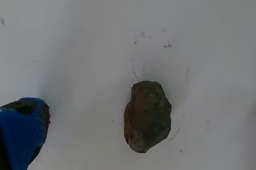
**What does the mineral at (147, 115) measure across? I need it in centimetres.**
Roughly 1.9 centimetres.

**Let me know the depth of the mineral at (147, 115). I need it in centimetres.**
Depth: 10.3 centimetres.

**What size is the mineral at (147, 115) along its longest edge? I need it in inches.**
It comes to about 1.1 inches.

